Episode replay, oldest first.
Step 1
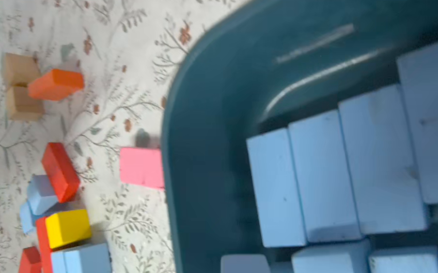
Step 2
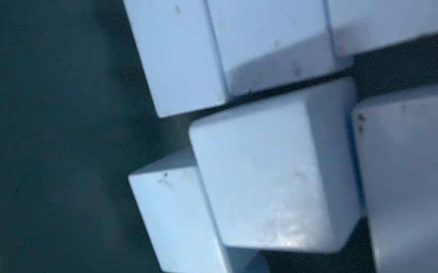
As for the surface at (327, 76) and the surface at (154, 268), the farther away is the surface at (154, 268).
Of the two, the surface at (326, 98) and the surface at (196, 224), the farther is the surface at (196, 224).
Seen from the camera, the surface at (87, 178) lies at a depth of 0.098 meters.
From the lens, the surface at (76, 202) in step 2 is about 0.095 meters away.
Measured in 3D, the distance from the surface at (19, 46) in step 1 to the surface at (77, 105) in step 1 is 0.168 meters.
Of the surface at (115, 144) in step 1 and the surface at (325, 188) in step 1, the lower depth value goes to the surface at (325, 188) in step 1.
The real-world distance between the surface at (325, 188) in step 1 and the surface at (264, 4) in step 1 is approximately 0.084 meters.
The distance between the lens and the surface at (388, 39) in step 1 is 0.151 meters.
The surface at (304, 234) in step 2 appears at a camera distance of 0.065 meters.
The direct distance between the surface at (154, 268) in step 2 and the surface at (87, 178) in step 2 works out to 0.036 meters.
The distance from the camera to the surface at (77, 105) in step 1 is 0.368 meters.
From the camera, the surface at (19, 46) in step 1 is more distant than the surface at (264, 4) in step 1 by 0.342 meters.
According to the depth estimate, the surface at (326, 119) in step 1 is 0.159 meters from the camera.
